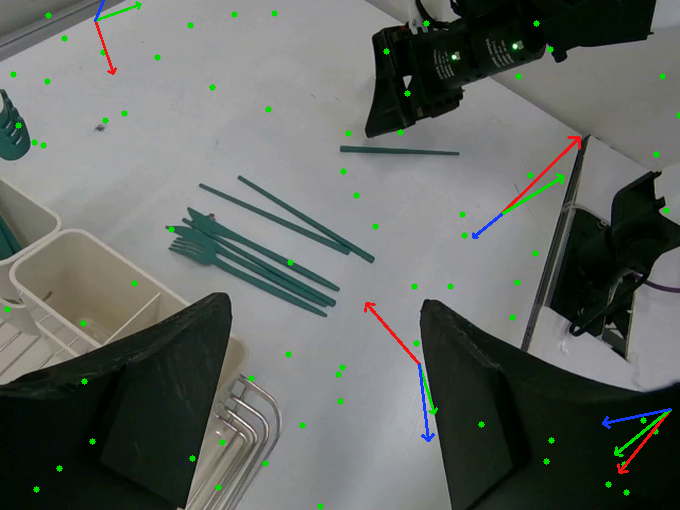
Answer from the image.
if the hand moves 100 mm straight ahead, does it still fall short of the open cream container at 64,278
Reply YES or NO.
NO.

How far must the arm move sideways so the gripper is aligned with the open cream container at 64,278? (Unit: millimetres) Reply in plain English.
Compared with the fingertips, the open cream container at 64,278 sits off to the side by 161 mm to the left.

